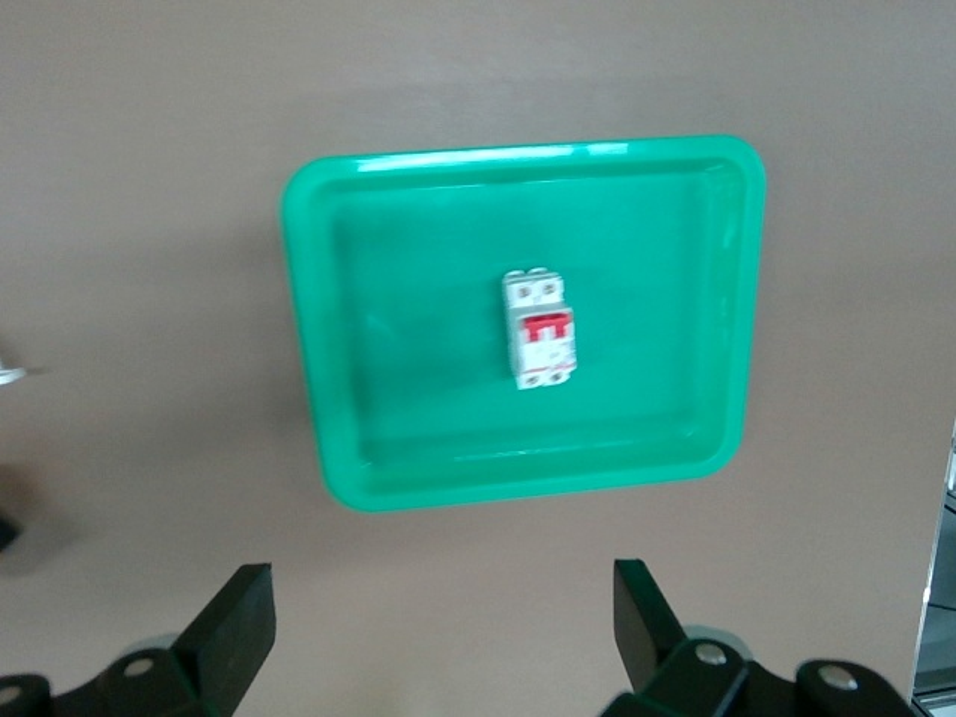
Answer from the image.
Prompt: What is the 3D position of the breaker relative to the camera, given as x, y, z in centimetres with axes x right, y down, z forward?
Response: (3.8, -2.8, 37.3)

